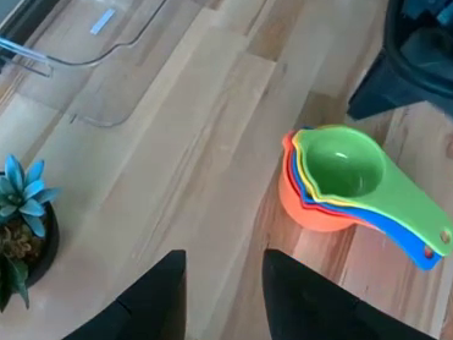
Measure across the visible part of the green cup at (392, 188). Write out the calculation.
Actual span ~ 12.0 cm
Endpoints: (299, 148), (444, 211)
Apparent span = sqrt((444 - 299)**2 + (211 - 148)**2) = 158 px
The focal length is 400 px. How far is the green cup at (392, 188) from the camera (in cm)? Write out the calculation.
Depth = focal length * actual span / apparent span = 400 * 12.0 / 158 = 30.4 cm
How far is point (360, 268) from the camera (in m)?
0.345
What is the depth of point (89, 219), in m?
0.369
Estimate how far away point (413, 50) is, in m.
0.197
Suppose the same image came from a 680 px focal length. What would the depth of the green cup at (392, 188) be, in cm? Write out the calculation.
Depth = focal length * actual span / apparent span = 680 * 12.0 / 158 = 51.6 cm
